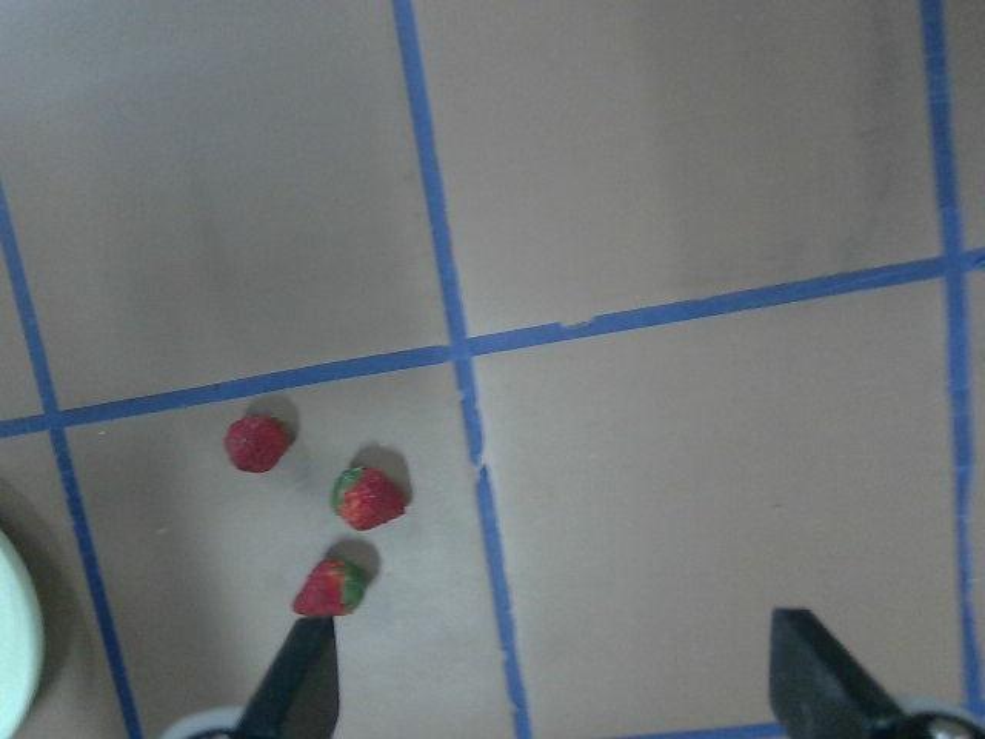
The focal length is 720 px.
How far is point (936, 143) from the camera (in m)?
0.33
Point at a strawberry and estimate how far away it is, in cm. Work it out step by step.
Pixel: (367, 499)
Endpoints: (341, 474), (387, 519)
Apparent size = sqrt((387 - 341)^2 + (519 - 474)^2) = 64 px
Real size: about 3.4 cm
Distance from the camera = focal length * real size / apparent size = 720 * 3.4 / 64 = 38.2 cm
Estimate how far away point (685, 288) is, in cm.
35.6
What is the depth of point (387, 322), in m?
0.37
